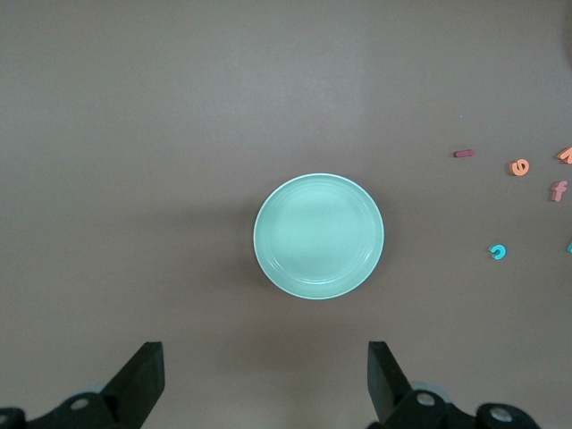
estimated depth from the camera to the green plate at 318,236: 54.1 cm
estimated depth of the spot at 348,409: 61.6 cm
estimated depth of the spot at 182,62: 48.4 cm
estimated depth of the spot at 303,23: 47.9 cm
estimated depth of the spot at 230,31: 47.8 cm
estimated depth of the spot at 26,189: 51.5 cm
